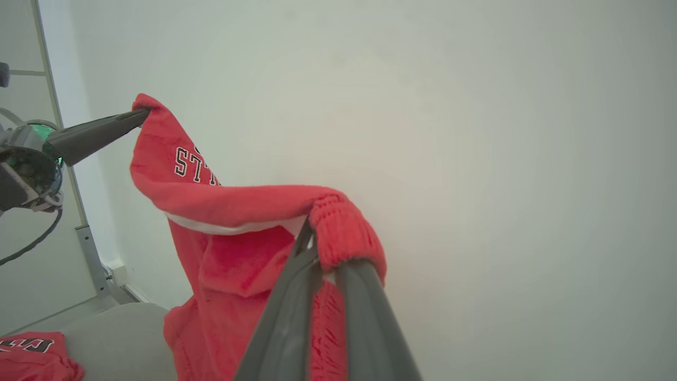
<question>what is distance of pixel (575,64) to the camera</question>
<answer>9.1 inches.</answer>
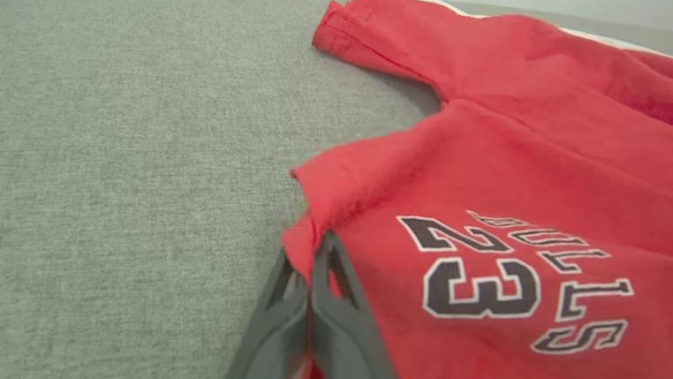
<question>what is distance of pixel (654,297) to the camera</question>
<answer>5.3 inches.</answer>
